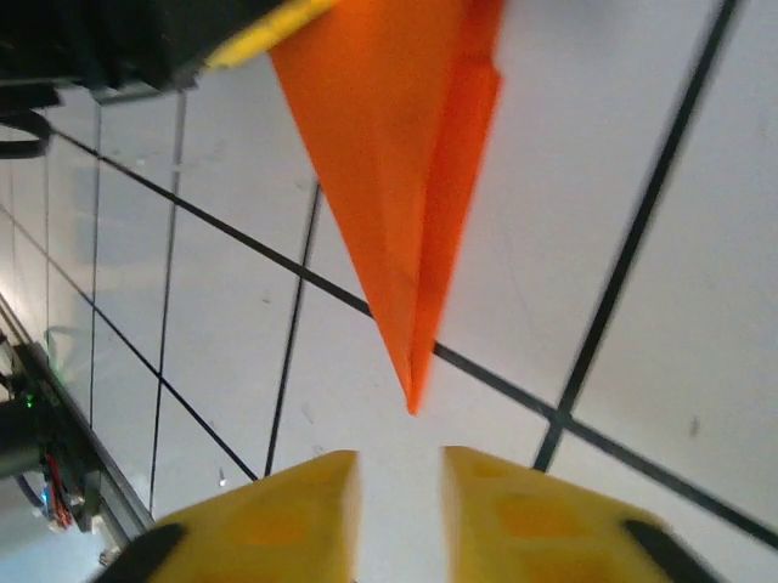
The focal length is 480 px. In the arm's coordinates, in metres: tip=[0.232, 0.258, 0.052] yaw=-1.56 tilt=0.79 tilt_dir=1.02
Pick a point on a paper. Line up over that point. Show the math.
Paper: pixel (401, 158)
Spot straight below the gripper: (506, 416)
Error right in the image ≈ -0.028 m
Error up in the image ≈ 0.069 m
Image right, in the arm's axes = (cos(yaw), sin(yaw)) = (cos(-1.56), sin(-1.56)) = (0.011, -1.000)
Image up, in the arm's axes = (-sin(yaw), cos(yaw)) = (1.000, 0.011)
Move = error right × image right + error up × image up = -0.028 × (0.011, -1.000) + 0.069 × (1.000, 0.011) = (0.069, 0.029) m
Goal = tip + move = (0.232, 0.258) + (0.069, 0.029) = (0.301, 0.287) m
Length of the move = √(0.069² + 0.029²) = 0.075 m
Lined up before the move (within 0.02 m)? 0.075 ≥ 0.02, so no
